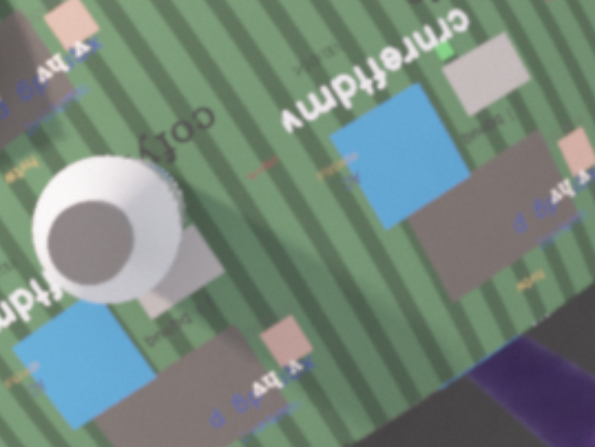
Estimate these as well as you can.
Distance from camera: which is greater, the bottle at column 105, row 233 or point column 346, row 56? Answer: point column 346, row 56
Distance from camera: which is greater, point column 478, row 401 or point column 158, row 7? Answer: point column 478, row 401
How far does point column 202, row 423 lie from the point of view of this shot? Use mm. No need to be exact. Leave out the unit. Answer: 372
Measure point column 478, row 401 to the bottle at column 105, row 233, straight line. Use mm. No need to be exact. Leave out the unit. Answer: 1215
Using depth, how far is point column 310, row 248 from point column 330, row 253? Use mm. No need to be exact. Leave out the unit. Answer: 12
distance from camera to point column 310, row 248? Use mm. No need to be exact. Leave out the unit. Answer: 372
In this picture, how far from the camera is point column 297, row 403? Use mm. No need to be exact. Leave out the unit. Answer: 380
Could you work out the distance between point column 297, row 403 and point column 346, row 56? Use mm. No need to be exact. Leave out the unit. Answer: 207
